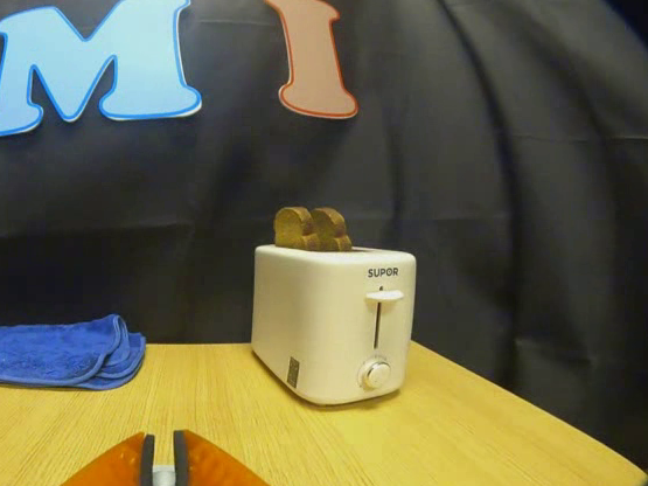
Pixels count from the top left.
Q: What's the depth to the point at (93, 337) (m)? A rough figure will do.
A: 0.39 metres
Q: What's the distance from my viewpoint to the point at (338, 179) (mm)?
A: 591 millimetres
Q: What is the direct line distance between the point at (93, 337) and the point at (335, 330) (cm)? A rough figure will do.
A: 31 centimetres
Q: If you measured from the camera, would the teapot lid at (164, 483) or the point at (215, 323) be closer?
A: the teapot lid at (164, 483)
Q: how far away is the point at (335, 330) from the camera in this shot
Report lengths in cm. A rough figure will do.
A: 33 centimetres
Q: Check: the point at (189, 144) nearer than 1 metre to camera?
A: yes
